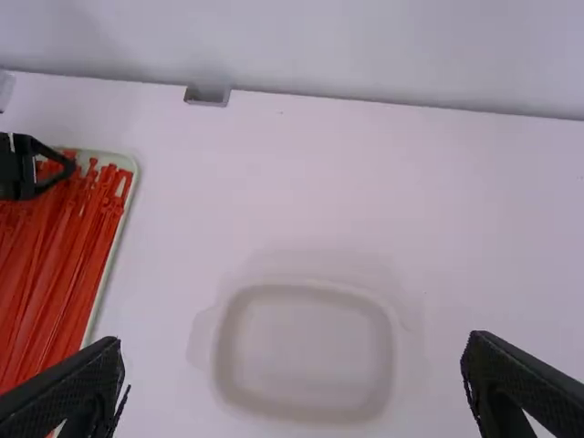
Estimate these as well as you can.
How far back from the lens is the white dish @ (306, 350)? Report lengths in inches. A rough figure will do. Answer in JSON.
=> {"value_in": 16}
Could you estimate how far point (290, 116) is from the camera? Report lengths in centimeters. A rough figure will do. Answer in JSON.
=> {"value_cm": 50}
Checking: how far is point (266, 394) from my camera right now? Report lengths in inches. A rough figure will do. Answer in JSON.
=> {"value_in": 15}
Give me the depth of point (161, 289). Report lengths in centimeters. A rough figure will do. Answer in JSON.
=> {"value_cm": 42}
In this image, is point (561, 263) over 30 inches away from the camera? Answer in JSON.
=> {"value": false}
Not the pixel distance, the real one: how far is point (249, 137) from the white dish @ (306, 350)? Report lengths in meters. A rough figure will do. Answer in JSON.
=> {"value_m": 0.29}
